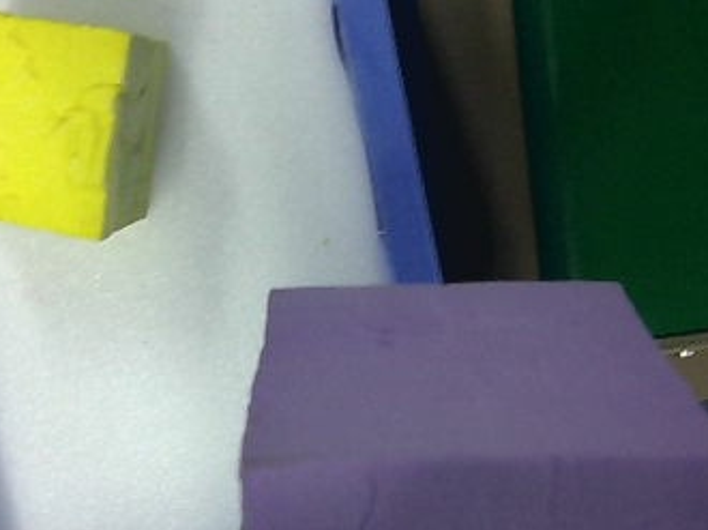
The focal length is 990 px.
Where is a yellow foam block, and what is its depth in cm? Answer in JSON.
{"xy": [37, 112], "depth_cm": 28.7}
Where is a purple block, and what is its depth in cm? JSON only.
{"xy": [490, 483], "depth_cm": 11.8}
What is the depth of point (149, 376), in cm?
35.5
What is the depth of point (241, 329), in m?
0.35
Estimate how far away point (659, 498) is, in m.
0.12
